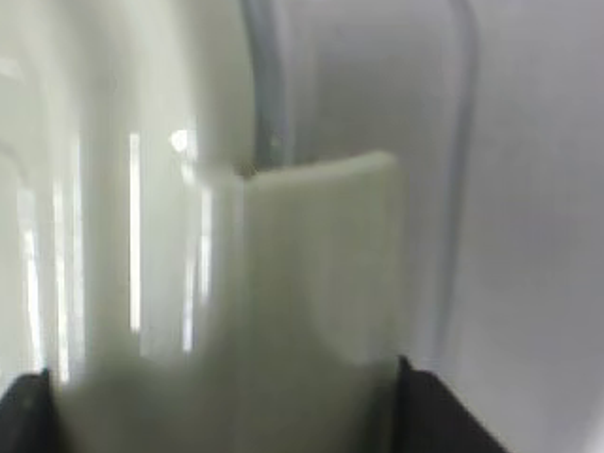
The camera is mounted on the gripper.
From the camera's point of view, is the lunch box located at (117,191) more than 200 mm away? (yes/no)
No
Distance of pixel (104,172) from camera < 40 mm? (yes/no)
No
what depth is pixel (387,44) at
14.7 cm
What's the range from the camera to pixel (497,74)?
13.3 cm
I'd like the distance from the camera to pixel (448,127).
14.2 cm
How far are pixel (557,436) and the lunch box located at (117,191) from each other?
8.1 cm
